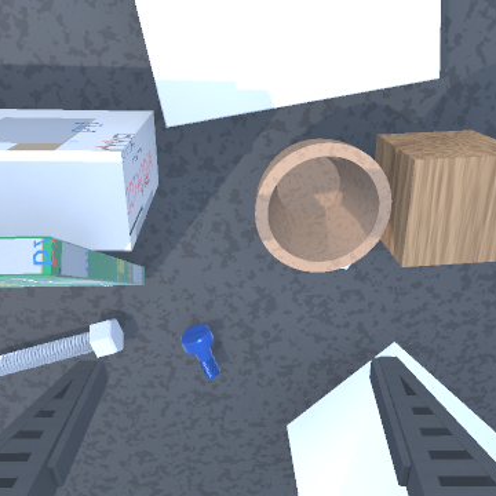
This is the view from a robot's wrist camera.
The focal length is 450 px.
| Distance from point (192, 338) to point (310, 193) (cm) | 8.9 |
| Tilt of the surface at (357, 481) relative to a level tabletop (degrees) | 44 |
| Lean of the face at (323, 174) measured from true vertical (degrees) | 90 |
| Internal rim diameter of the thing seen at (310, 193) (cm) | 4.1 |
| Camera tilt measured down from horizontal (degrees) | 64 |
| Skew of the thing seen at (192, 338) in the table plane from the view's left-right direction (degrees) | 72 |
